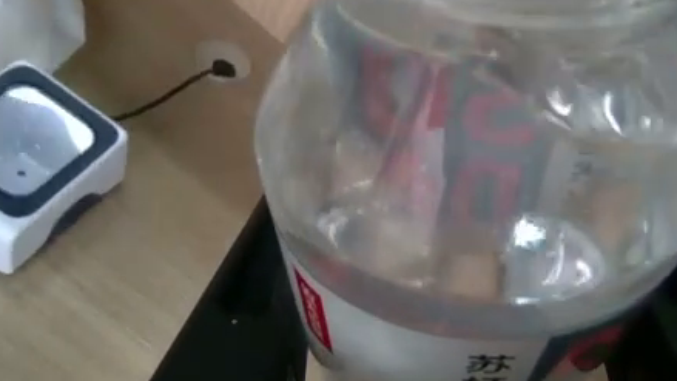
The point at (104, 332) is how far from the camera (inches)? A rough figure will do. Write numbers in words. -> Fifteen inches
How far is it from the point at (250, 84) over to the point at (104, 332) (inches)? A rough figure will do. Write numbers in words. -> Eleven inches
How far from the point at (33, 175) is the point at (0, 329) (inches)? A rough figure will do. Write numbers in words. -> Four inches
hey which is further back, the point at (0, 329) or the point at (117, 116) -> The point at (117, 116)
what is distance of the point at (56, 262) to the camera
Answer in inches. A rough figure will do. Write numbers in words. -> Fifteen inches
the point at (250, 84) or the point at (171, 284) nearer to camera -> The point at (171, 284)
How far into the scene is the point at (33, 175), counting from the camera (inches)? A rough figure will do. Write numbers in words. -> Fourteen inches
